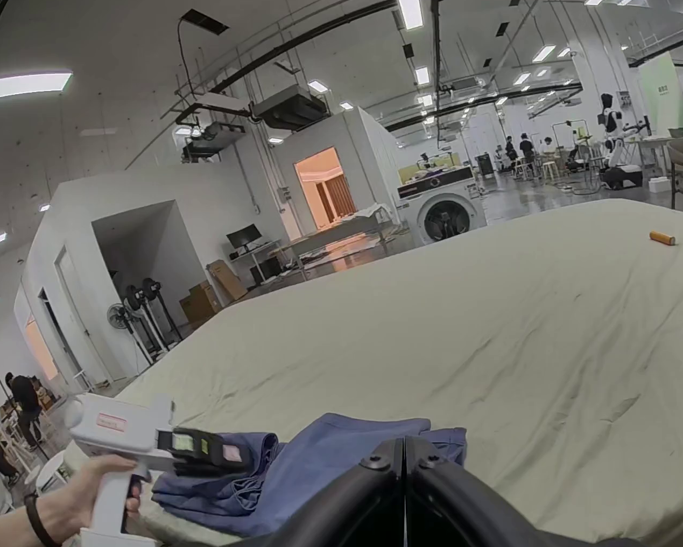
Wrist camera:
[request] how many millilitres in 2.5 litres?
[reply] 2500 mL
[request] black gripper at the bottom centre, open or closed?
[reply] It looks closed, with its two black fingers side by side.
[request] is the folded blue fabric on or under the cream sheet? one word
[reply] On
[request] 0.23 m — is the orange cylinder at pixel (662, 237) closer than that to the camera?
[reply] No
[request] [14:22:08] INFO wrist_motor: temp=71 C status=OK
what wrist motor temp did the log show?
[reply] 71 C
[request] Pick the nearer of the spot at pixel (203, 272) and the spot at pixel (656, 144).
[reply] spot at pixel (656, 144)
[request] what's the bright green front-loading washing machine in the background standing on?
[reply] The washing machine is white rather than bright green, and it's behind the covered table.
